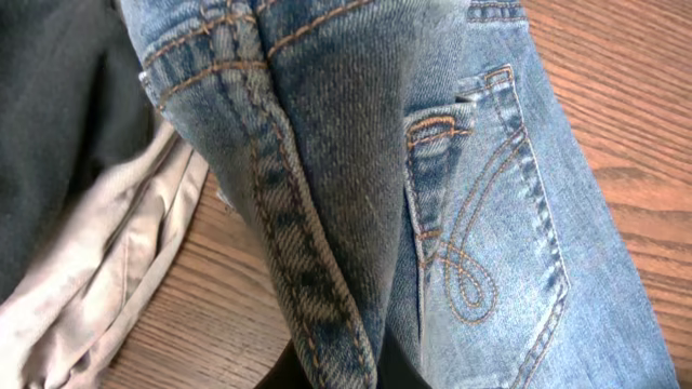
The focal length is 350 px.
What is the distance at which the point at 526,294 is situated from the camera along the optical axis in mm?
189

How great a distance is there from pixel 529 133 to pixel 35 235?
220mm

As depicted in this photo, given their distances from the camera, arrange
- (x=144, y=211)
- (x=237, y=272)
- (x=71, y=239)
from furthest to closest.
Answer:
(x=237, y=272) > (x=144, y=211) > (x=71, y=239)

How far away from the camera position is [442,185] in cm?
18.2

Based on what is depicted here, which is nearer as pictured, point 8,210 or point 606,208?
point 8,210

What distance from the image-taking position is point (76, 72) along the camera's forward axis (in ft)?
0.376

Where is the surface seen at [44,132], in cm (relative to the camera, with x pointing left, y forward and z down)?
(9.8, 11.2, -2.0)

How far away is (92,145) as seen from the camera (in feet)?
0.404

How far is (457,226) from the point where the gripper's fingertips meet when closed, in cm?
11.0

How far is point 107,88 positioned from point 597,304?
9.79 inches

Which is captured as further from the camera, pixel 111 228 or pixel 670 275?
pixel 670 275

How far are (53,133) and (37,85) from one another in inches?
0.61

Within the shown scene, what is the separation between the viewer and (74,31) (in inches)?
4.52

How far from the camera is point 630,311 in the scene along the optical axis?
0.190 m

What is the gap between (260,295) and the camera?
19.4 centimetres

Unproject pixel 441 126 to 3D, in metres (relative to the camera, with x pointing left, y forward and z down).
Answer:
(-0.047, 0.175, -0.034)

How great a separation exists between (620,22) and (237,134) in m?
0.213

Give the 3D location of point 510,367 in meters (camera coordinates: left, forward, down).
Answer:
(-0.088, 0.188, 0.093)

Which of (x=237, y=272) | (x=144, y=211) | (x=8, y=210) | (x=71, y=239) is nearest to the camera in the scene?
(x=8, y=210)

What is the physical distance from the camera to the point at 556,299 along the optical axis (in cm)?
18.9

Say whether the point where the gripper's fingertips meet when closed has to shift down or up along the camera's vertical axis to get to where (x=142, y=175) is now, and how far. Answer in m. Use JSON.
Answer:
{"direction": "up", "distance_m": 0.042}

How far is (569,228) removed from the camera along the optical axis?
0.188 metres

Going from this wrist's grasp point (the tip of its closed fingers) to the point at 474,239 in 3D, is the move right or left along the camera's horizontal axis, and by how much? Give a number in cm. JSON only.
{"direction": "right", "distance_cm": 6.8}

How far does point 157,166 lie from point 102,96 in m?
0.052

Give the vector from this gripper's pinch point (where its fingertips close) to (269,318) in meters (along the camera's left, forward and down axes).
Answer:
(0.042, 0.099, 0.034)

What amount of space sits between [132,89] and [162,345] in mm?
143

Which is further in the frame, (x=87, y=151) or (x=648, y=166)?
(x=648, y=166)
